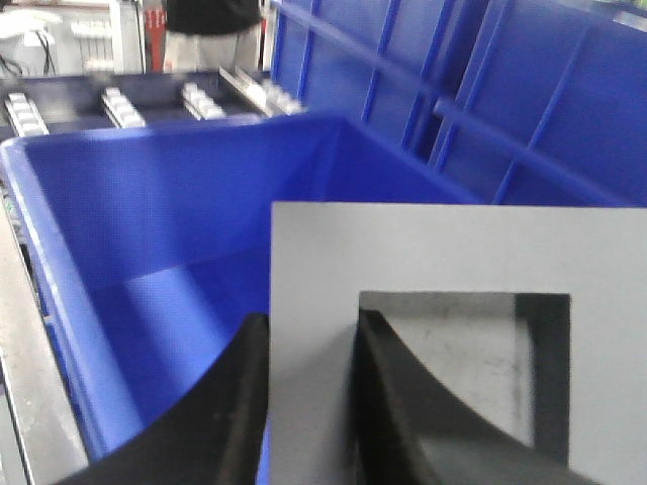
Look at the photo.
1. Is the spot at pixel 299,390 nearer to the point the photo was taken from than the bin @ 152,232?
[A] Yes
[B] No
[A]
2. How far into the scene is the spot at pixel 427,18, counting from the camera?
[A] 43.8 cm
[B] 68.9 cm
[B]
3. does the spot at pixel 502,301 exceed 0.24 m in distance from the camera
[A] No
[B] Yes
[A]
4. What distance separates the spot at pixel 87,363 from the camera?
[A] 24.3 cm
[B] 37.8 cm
[A]
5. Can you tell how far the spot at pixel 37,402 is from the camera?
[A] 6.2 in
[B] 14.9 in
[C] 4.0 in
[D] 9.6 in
[B]
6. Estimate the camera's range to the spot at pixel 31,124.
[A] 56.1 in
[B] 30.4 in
[B]
